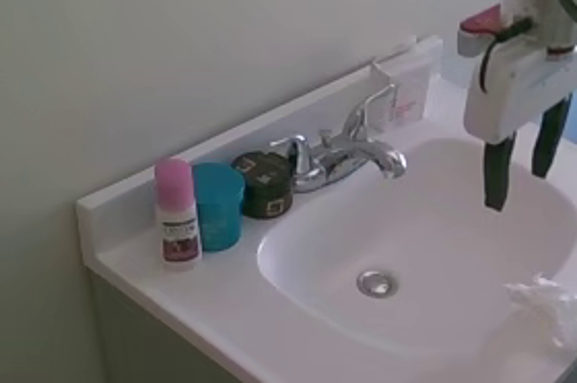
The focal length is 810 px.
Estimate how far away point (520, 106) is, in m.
0.724
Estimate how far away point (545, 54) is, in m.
0.717
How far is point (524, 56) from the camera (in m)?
0.690
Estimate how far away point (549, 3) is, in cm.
67.8
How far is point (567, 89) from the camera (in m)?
0.791
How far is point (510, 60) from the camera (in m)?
0.680
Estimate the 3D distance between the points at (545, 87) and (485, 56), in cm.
10.2
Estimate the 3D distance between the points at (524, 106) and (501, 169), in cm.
6.9
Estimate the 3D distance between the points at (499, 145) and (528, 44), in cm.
9.6
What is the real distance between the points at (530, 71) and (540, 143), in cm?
14.2
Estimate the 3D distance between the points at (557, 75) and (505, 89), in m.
0.096
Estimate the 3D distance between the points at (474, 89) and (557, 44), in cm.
8.3
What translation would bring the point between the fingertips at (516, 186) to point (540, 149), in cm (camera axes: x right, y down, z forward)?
2.7, -4.0, 0.8
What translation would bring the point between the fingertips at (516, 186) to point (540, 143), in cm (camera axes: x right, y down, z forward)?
2.7, -4.6, 0.5
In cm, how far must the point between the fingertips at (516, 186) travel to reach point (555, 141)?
6.3
